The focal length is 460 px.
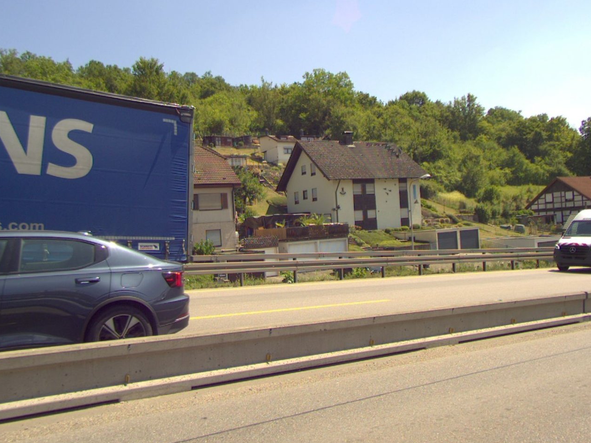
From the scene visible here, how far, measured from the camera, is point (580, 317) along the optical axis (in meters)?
8.59

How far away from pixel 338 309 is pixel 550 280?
927cm

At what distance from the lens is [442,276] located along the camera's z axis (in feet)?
52.3

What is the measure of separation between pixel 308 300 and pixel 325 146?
1739 inches

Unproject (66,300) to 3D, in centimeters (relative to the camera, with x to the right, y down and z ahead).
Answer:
(-232, 77, 446)

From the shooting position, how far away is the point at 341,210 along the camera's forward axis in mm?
49768

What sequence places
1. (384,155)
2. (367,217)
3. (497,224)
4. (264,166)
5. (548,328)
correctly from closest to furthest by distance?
(548,328)
(367,217)
(384,155)
(497,224)
(264,166)

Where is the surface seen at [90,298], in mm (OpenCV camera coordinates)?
(-2136, 770, 4606)

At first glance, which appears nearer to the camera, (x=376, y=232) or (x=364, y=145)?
(x=376, y=232)

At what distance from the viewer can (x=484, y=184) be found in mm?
77888

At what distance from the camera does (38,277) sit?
14.2ft

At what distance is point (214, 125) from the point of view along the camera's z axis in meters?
8.98

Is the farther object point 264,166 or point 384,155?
point 264,166

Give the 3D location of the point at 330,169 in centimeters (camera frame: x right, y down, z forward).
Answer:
(363, -518, 4889)

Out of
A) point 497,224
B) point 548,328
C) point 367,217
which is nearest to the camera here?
point 548,328

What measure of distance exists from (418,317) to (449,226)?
41731 mm

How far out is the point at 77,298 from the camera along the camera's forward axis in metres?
4.54

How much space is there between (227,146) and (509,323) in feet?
19.0

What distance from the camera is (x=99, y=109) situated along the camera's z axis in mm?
7766

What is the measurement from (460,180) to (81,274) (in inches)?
3276

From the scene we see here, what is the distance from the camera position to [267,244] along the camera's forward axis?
36611 mm

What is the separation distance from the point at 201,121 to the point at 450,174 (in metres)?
78.8
